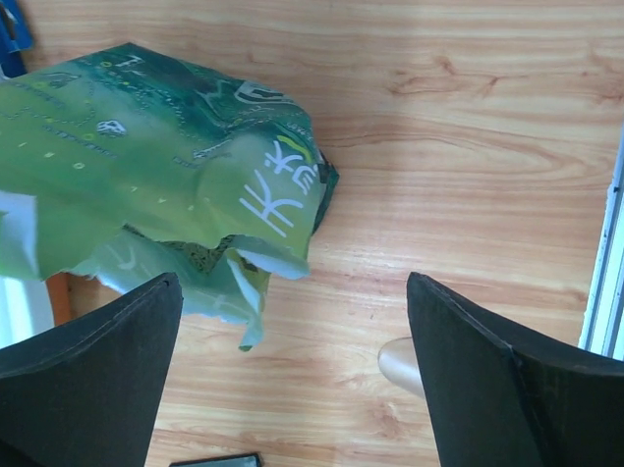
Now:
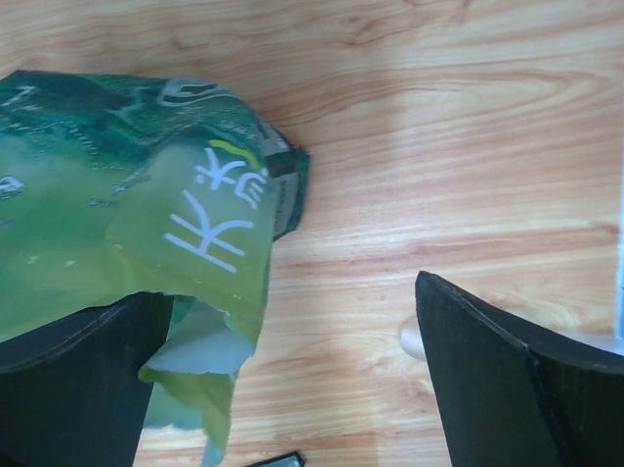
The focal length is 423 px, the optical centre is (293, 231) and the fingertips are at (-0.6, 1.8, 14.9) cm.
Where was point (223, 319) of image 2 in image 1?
[280, 250]
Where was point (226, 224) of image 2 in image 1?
[283, 201]
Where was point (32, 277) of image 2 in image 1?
[135, 202]
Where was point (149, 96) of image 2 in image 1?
[229, 89]
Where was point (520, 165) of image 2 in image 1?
[512, 223]
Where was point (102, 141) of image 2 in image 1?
[189, 115]
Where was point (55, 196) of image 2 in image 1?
[149, 146]
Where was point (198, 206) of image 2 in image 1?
[263, 183]
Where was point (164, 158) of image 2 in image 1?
[242, 142]
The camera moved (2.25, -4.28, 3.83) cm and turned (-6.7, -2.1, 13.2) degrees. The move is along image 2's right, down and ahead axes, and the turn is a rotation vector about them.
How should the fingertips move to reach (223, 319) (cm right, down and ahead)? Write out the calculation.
Same point in image 1: (280, 250)
Lens distortion: small
Without the rotation = (280, 250) rotated by (6.7, 2.1, -13.2) degrees = (294, 202)
Disparity in y = 202 - 319 = -117 px
Pixels from centre = 202 - 231 = -29 px
Depth = (focal length × move down - pixels from centre × move ahead) / disparity = (423 × (-4.28) - (-29) × 3.83) / (-117) = (-1810.44 - (-111.07)) / (-117) = -1699.37 / (-117) = 14.5 cm
Right of the camera = (x - centre x) × depth / focal length = (223 - 293) × 14.5 / 423 = -2.4 cm
Down from the camera = (y - centre y) × depth / focal length = (319 - 231) × 14.5 / 423 = 3.0 cm
Offset = (right, down, depth) - fingertips = (-2.4, 3.0, 14.5) - (-0.6, 1.8, 14.9) = (-1.8, 1.2, -0.4) cm
Would the fingertips close on that exact spot? yes
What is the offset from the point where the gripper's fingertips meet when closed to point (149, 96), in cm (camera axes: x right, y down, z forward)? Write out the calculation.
Same point in image 1: (229, 89)
Lens distortion: small
Without the rotation = (229, 89) rotated by (6.7, 2.1, -13.2) degrees = (204, 51)
Disparity in x = 204 - 149 = 55 px
Pixels from centre = 204 - 293 = -89 px
Depth = (focal length × move right - pixels from centre × move ahead) / disparity = (423 × 2.25 - (-89) × 3.83) / 55 = (951.75 - (-340.87)) / 55 = 1292.62 / 55 = 23.5 cm
Right of the camera = (x - centre x) × depth / focal length = (149 - 293) × 23.5 / 423 = -8.0 cm
Down from the camera = (y - centre y) × depth / focal length = (96 - 231) × 23.5 / 423 = -7.5 cm
Offset = (right, down, depth) - fingertips = (-8.0, -7.5, 23.5) - (-0.6, 1.8, 14.9) = (-7.4, -9.3, 8.6) cm
Would the fingertips close on that exact spot? no
